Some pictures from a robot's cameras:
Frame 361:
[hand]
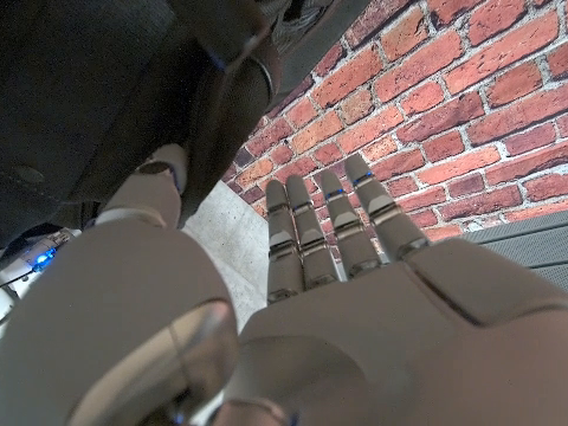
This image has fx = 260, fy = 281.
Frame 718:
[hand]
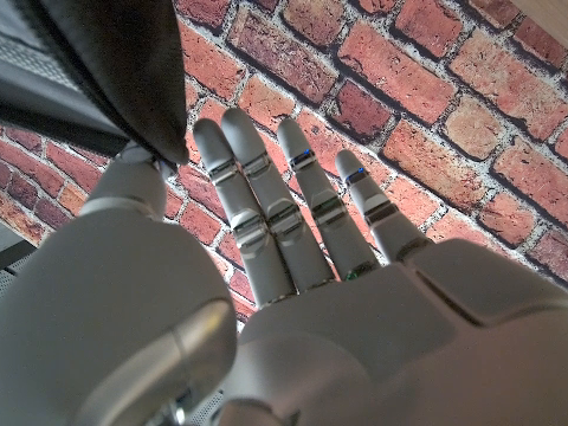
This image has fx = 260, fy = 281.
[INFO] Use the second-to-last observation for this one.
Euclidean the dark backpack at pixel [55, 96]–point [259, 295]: 115.7 cm.
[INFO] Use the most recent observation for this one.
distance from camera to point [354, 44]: 39.6 cm.
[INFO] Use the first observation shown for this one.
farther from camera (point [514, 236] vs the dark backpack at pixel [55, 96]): Point [514, 236].
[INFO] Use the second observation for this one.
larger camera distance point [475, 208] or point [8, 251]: Point [8, 251].
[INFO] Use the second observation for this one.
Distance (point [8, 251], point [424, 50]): 177.4 cm.
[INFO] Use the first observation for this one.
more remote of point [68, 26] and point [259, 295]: Point [259, 295].
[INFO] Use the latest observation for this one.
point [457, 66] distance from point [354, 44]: 15.3 cm.
